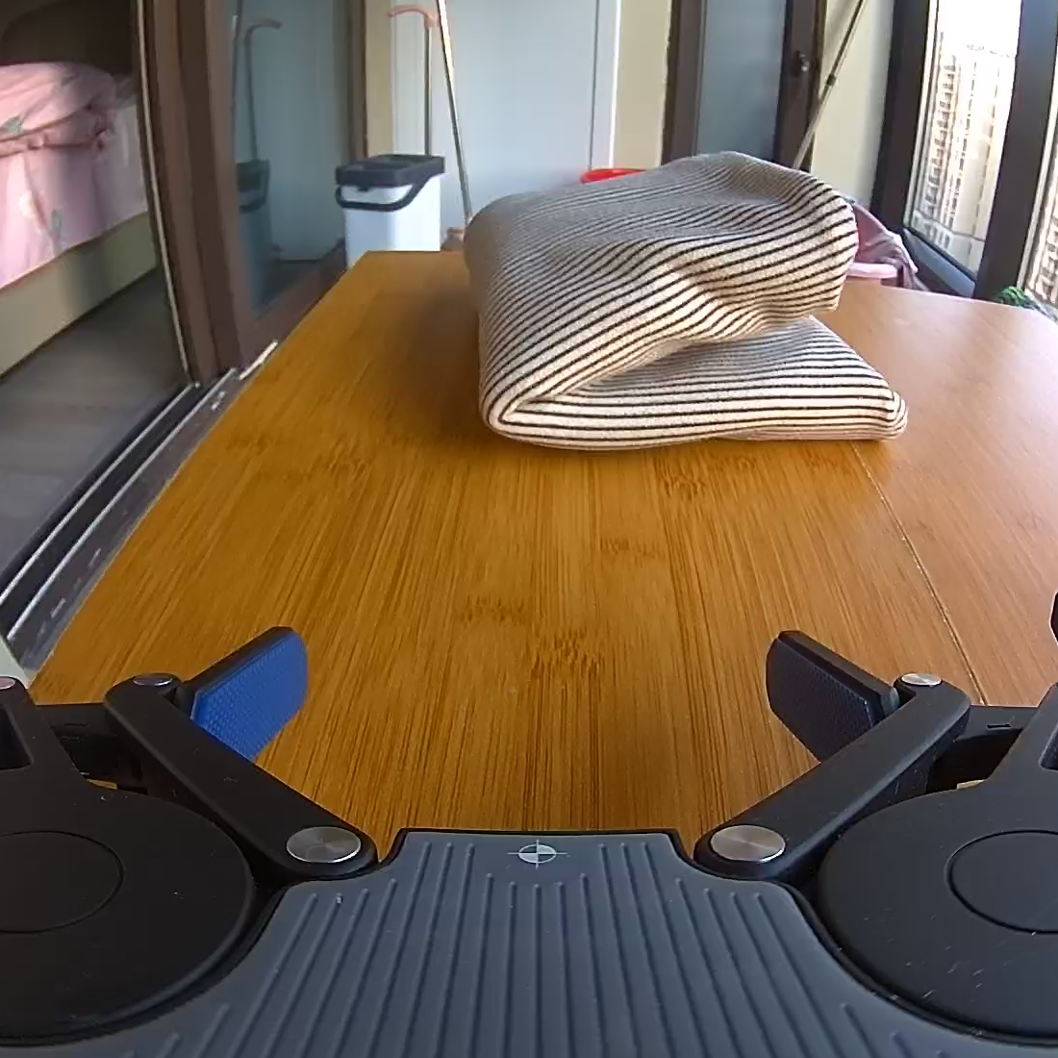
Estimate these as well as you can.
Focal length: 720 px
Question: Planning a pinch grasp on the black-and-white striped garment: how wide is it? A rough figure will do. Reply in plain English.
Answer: Side to side, the width of the black-and-white striped garment is about 130 mm.

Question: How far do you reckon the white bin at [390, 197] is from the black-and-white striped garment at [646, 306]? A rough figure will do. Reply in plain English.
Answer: The white bin at [390, 197] and the black-and-white striped garment at [646, 306] are 1324 mm apart.

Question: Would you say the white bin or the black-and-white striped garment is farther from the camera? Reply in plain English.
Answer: Out of the white bin and the black-and-white striped garment, the one further from the camera is the white bin.

